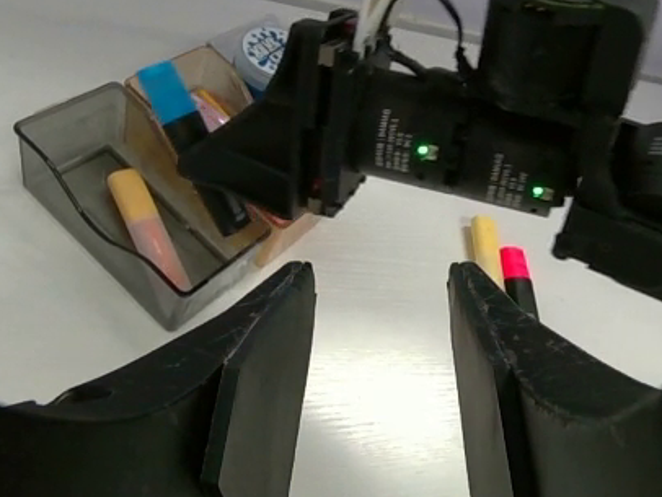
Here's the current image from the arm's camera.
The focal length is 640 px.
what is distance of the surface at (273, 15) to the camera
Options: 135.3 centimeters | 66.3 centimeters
66.3 centimeters
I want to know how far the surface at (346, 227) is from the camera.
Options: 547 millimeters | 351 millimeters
547 millimeters
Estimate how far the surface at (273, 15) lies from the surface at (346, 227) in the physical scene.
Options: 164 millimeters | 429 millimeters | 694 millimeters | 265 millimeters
265 millimeters
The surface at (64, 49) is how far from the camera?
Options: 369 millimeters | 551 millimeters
551 millimeters
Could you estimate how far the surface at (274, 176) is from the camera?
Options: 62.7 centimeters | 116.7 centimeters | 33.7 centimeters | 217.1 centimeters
33.7 centimeters
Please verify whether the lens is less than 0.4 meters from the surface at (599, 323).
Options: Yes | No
No
